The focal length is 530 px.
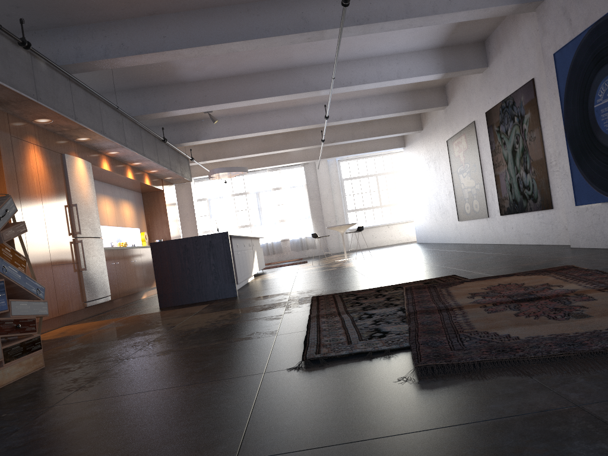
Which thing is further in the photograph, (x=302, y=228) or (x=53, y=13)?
(x=302, y=228)

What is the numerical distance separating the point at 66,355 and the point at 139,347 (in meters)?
0.68

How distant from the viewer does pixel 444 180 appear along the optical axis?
47.3 ft

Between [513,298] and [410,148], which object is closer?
[513,298]

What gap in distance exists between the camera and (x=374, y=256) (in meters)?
13.8

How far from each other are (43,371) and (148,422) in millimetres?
2051

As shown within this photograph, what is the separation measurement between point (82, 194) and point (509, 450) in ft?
26.0

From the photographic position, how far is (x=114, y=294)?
8917 mm

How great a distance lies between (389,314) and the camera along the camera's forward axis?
3.85 meters

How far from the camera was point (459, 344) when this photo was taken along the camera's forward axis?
263 cm

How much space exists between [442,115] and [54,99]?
9.73 m

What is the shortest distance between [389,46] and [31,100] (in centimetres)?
610

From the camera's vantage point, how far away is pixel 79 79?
355 inches

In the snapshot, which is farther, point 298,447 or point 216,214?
point 216,214

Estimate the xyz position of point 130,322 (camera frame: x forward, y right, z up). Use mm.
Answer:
(6319, -2355, -993)

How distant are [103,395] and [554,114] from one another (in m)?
6.94

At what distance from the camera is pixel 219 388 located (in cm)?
258

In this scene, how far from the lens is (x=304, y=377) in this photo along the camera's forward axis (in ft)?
8.28

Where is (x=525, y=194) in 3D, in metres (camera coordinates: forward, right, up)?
(9.35, 3.54, 0.80)

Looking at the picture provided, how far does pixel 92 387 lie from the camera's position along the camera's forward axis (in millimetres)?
3013

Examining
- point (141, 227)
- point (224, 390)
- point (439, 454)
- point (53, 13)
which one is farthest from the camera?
point (141, 227)

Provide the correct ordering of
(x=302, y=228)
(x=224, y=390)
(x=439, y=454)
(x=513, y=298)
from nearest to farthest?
(x=439, y=454), (x=224, y=390), (x=513, y=298), (x=302, y=228)

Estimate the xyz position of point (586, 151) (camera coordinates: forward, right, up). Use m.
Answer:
(6.76, 3.35, 1.14)
